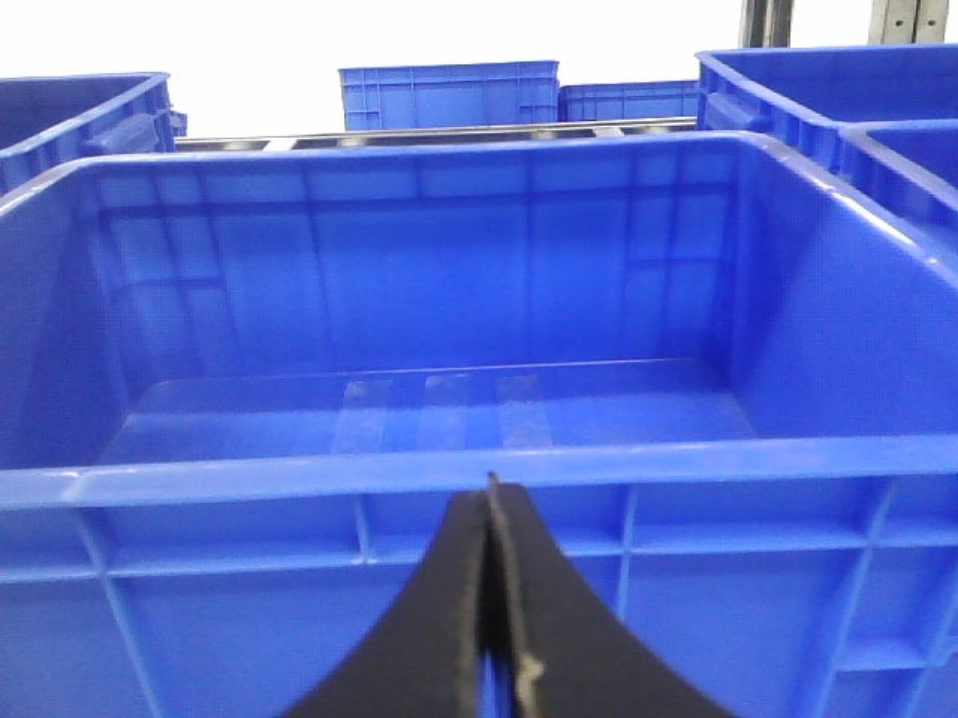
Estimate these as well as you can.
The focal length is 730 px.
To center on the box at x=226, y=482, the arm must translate left.
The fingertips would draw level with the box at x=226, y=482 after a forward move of 5.1 centimetres.
